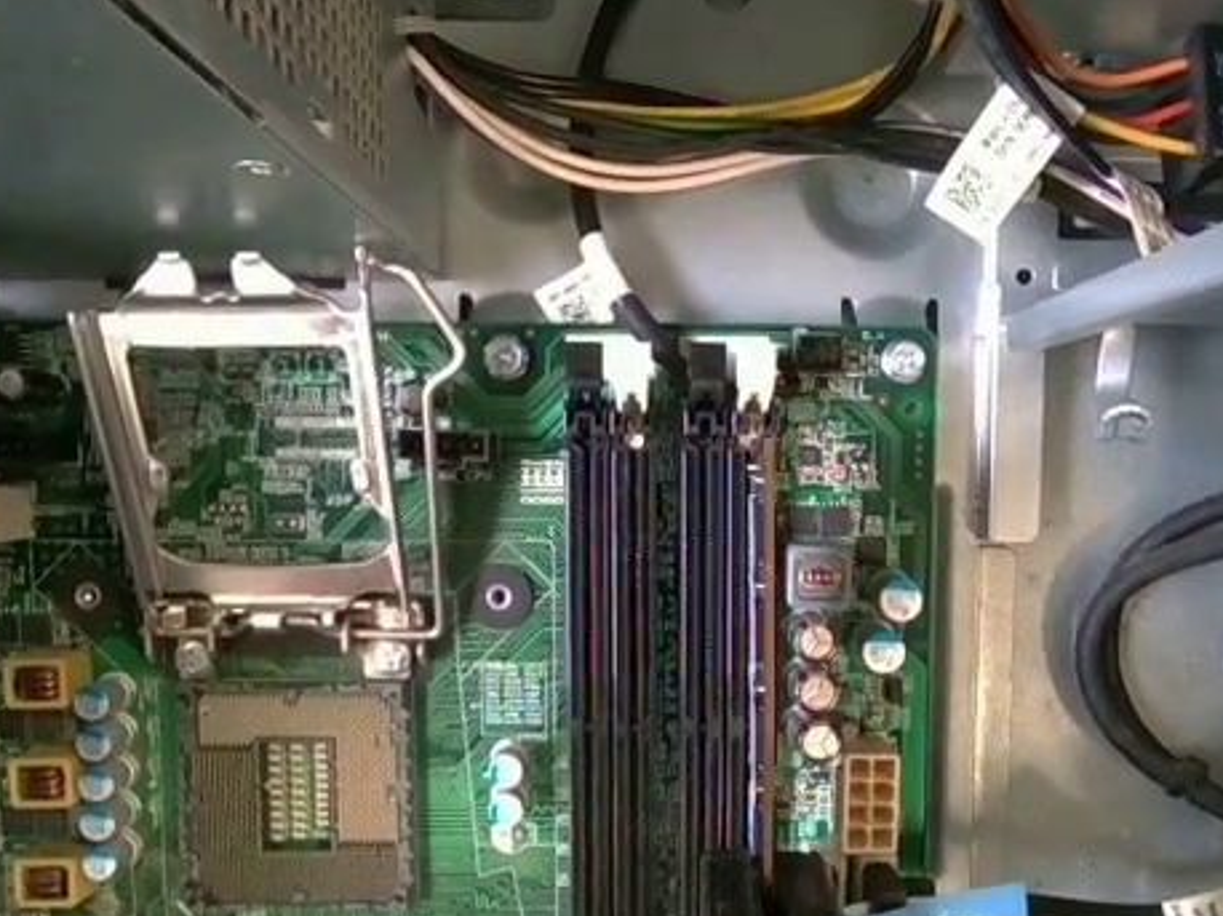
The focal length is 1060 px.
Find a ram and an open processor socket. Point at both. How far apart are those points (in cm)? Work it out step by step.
Ram: at (765, 676), depth ≈ 18.8 cm
Open processor socket: at (300, 797), depth ≈ 19.6 cm
Offset in the image plane ≈ 8.9 cm
Depth offset = 19.6 − 18.8 = 0.8 cm
Total distance = √(offset in the image plane² + depth offset²) = √(8.9² + 0.8²) = 8.9 cm
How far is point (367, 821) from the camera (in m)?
0.20
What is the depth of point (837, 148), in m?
0.19
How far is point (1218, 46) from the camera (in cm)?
16.9
